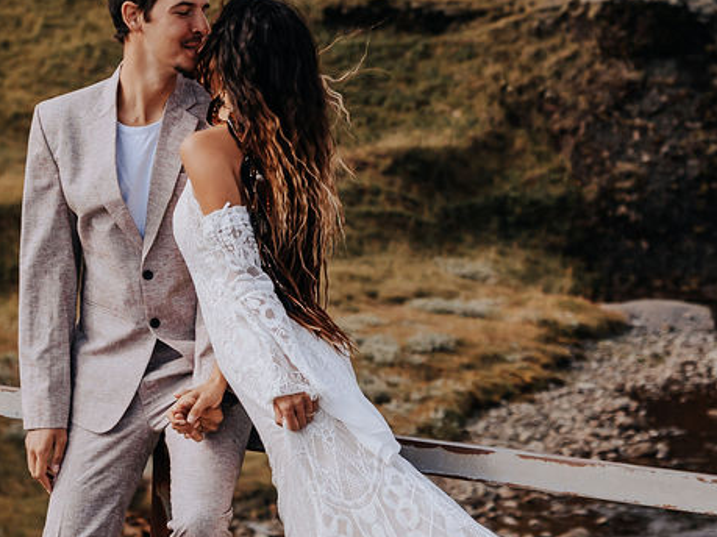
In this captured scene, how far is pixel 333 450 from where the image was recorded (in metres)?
3.44

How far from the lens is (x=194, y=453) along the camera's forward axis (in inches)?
146

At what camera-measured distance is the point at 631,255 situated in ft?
99.5

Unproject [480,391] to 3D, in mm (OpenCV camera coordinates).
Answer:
(1945, 1955, 22089)

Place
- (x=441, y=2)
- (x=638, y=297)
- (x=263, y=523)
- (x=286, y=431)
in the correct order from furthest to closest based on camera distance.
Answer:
(x=441, y=2)
(x=638, y=297)
(x=263, y=523)
(x=286, y=431)

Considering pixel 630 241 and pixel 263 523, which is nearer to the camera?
pixel 263 523

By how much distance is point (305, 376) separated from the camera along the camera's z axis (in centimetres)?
345

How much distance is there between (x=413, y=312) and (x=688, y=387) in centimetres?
586

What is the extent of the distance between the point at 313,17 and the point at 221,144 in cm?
3277

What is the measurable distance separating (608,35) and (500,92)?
297 cm

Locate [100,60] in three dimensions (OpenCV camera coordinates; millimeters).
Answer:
(-6482, -5287, 35841)

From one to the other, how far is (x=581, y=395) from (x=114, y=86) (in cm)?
1876

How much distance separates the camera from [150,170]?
3.97 metres

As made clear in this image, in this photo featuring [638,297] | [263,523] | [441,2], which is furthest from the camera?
[441,2]

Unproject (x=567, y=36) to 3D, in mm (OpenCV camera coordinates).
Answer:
(5098, -5664, 33449)

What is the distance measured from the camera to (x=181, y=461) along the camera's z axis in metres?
3.73

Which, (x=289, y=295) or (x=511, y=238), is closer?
(x=289, y=295)

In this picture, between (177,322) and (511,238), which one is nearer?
(177,322)

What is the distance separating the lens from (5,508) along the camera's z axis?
54.2ft

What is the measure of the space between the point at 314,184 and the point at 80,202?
72cm

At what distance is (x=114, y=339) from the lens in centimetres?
394

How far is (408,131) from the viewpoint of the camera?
32919 millimetres

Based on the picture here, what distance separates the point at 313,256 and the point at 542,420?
57.2 ft
